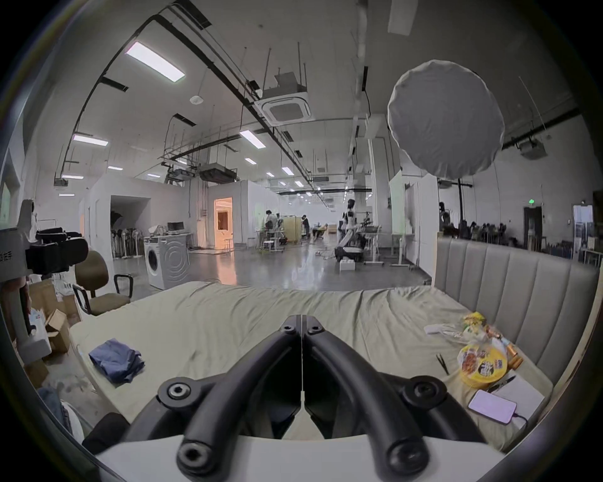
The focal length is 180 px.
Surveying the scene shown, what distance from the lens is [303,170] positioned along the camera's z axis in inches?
310.83

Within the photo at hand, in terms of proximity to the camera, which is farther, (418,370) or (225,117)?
(225,117)

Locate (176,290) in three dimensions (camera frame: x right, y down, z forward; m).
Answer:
(-0.942, 0.371, 1.102)

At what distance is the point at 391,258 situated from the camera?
4.284 m

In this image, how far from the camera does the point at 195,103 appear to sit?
2.230 metres

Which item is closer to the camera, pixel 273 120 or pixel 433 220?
pixel 433 220

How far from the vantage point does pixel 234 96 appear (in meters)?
4.166

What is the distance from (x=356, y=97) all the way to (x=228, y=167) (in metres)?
6.419

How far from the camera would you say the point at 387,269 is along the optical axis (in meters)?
3.400

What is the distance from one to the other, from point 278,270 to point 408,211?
10.987ft

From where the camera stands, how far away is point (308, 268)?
154.61 inches

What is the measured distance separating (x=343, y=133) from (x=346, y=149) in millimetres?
1309

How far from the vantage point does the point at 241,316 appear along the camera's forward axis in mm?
808

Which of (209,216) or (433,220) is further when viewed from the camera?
(209,216)

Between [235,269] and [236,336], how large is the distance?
3577 millimetres

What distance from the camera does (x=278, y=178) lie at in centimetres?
792.3

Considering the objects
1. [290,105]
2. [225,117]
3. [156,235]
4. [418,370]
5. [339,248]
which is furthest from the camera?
[225,117]

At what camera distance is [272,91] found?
8.409 feet

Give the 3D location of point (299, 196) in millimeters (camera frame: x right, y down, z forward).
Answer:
(-118, -2051, 7992)

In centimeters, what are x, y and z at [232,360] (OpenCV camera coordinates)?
(-23.3, 40.3, 48.4)

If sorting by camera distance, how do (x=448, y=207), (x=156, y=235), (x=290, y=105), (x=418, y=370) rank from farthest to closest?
(x=448, y=207), (x=290, y=105), (x=156, y=235), (x=418, y=370)

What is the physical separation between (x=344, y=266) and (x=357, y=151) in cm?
566.6

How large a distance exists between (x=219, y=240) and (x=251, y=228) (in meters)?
1.626
